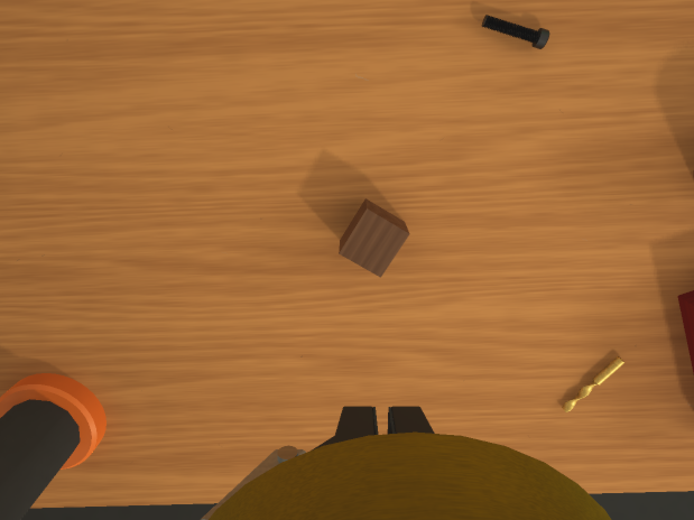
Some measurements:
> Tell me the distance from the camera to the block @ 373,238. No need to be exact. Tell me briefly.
Roughly 0.34m.
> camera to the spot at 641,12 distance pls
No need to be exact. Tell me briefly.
0.32m, roughly.
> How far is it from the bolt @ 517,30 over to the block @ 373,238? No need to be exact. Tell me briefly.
Roughly 0.17m in a straight line.
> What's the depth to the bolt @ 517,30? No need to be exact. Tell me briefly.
Close to 0.32m.
